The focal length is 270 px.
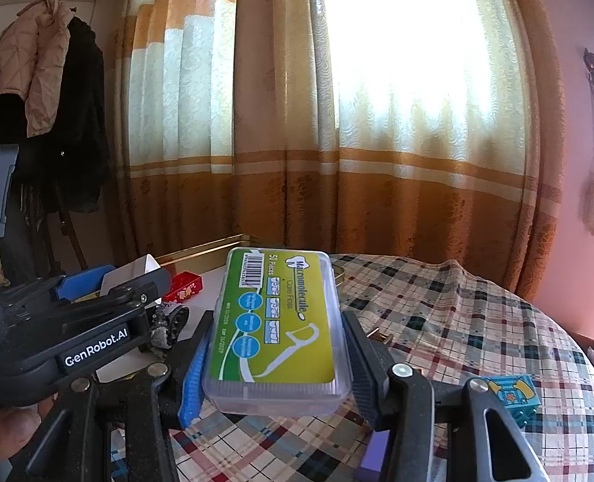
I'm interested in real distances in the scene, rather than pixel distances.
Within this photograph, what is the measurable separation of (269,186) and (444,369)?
692 mm

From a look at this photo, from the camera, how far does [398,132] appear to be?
0.62m

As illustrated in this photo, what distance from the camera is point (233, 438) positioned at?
15.9 cm

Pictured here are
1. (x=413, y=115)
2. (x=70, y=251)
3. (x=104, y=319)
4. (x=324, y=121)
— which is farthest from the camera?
(x=70, y=251)

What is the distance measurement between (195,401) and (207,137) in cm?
104.8

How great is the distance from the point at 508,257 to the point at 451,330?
1.396ft

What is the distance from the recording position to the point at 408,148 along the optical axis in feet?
2.01

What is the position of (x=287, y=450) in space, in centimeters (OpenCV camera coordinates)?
(-0.4, 14.9, 15.2)

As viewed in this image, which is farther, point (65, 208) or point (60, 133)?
point (65, 208)

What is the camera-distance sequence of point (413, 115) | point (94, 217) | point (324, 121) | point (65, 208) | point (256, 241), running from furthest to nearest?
point (94, 217), point (65, 208), point (324, 121), point (413, 115), point (256, 241)

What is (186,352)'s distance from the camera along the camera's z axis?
0.08 metres

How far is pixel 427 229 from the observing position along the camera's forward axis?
0.66 metres

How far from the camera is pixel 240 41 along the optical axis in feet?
2.16

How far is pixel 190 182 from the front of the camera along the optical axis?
1035mm

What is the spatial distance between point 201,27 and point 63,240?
4.199 ft

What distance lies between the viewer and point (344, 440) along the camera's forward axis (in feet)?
0.53

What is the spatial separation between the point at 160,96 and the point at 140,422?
134.5 centimetres

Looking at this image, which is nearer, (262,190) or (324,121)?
(324,121)

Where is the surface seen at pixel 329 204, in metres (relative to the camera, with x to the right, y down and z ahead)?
(0.093, -0.103, 0.764)

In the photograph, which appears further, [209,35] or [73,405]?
[209,35]

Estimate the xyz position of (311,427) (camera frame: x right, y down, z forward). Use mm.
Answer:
(14, 143, 174)

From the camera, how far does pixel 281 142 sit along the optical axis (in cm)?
78.4

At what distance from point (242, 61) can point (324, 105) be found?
285 mm
